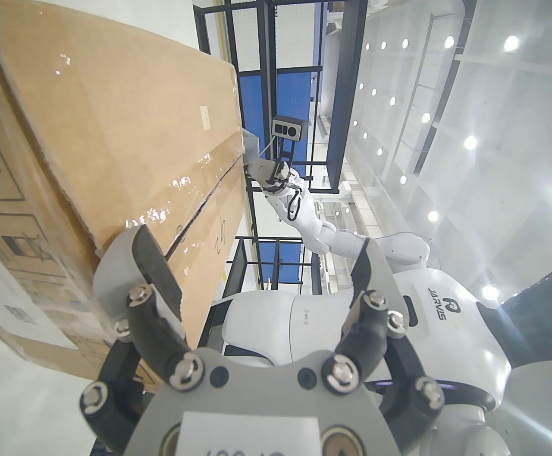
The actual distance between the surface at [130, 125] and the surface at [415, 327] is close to 20.3 inches.
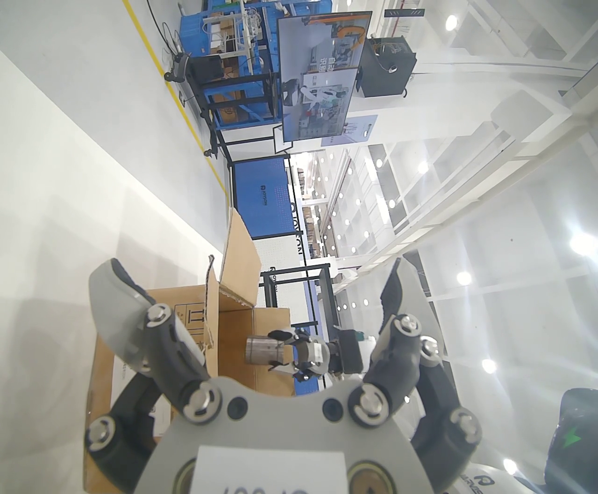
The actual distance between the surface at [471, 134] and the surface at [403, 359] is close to 198.5 inches.
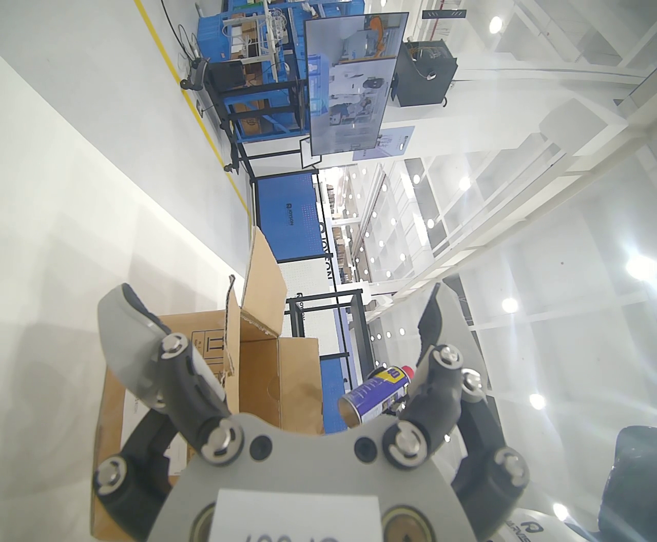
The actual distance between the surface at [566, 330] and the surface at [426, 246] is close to 110.0 inches.
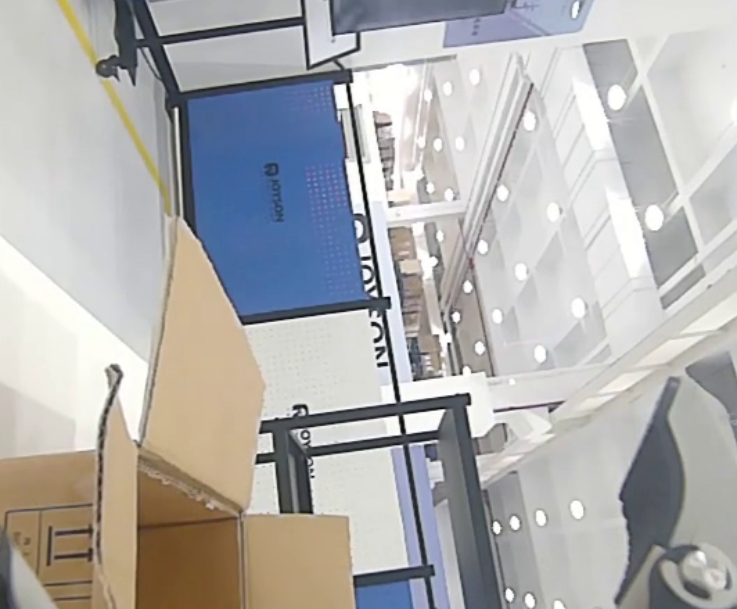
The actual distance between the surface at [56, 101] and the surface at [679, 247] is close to 187.1 inches.
